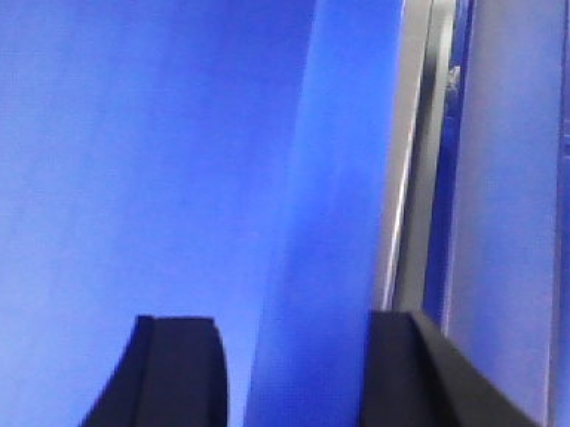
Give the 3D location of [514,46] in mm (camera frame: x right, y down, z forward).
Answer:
(86, -63, 273)

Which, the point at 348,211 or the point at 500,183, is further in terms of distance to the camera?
the point at 500,183

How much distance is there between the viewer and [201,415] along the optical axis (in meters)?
0.088

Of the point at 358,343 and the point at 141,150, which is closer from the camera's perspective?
the point at 358,343

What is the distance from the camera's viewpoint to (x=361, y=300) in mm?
111

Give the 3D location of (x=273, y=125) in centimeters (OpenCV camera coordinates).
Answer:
(-0.4, -3.5, 28.8)

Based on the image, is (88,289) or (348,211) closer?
(348,211)

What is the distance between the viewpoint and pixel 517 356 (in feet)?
0.770

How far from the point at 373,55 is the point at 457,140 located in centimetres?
12.7

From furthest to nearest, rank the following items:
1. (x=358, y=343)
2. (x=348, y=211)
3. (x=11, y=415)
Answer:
(x=11, y=415) → (x=348, y=211) → (x=358, y=343)

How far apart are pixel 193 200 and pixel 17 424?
0.317ft

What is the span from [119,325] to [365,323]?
169 millimetres

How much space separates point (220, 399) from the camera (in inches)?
3.96

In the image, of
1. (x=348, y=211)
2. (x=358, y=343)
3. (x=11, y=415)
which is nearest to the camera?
(x=358, y=343)

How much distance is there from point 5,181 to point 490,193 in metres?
0.179

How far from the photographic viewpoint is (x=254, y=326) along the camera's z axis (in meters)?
0.264

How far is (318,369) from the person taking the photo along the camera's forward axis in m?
0.100

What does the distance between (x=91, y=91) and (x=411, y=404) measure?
22.9 cm

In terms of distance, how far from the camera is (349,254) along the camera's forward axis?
12.0 centimetres

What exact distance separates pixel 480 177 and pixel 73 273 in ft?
0.489

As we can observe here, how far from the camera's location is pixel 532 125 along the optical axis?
0.859ft

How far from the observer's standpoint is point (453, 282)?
0.251 meters

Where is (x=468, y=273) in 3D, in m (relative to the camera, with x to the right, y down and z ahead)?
(0.062, 0.020, 0.250)
